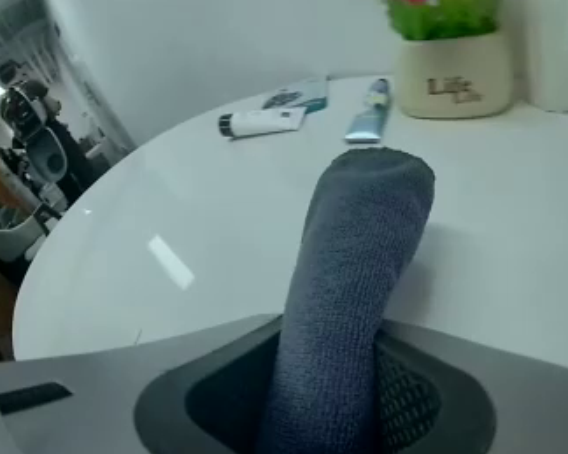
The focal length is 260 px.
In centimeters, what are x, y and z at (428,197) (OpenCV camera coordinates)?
(6.5, -1.2, 10.8)

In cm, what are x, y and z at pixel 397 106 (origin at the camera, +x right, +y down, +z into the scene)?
(12.7, -13.6, 26.2)

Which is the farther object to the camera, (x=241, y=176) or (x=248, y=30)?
(x=248, y=30)

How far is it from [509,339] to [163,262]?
0.265 meters

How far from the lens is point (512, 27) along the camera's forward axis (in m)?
0.141

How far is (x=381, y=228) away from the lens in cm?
9.5

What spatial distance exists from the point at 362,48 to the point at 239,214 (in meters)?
0.305

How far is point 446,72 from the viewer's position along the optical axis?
183 millimetres

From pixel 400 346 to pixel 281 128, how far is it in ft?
0.987

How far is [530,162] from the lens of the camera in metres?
0.146

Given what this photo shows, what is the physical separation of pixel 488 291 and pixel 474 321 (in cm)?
1.9

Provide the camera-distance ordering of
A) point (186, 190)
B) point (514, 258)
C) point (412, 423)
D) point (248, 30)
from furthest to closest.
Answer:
point (248, 30), point (186, 190), point (514, 258), point (412, 423)

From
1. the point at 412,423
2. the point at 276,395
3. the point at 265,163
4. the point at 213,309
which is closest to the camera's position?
the point at 412,423

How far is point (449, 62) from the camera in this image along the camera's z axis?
0.176m

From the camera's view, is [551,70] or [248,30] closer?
[551,70]

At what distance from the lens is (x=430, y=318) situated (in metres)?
0.123

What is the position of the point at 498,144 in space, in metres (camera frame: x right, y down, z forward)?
(0.177, -0.064, 0.170)

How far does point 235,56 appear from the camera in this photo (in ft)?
1.750

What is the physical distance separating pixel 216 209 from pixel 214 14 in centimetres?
49.6

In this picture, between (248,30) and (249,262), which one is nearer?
(249,262)

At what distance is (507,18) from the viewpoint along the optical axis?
13.9 centimetres

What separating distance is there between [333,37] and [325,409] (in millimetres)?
445

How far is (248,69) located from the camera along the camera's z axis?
53.7cm
